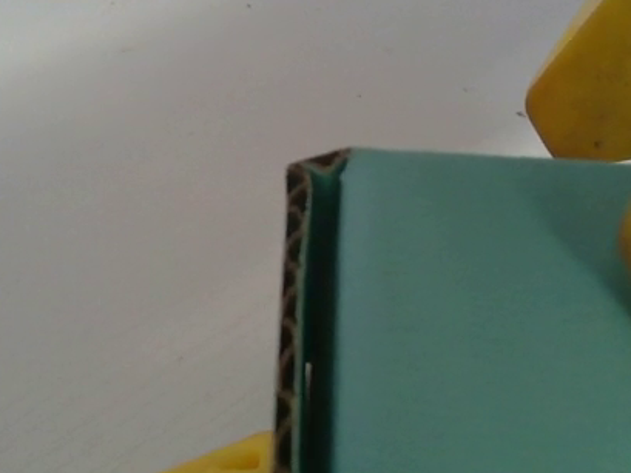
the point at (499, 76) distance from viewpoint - 21.6 cm
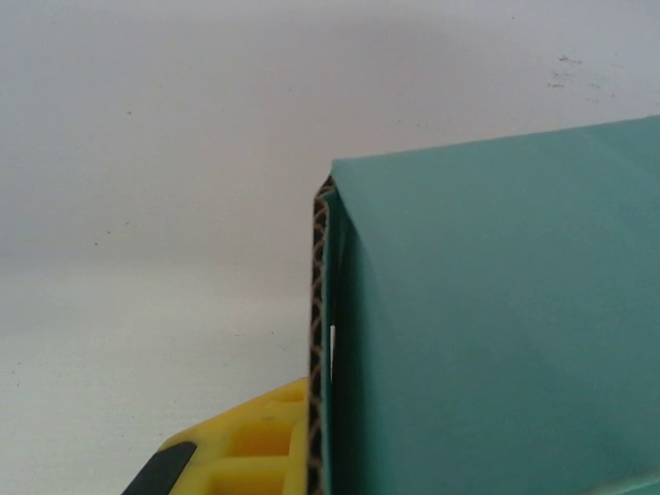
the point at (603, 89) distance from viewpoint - 32.7 cm
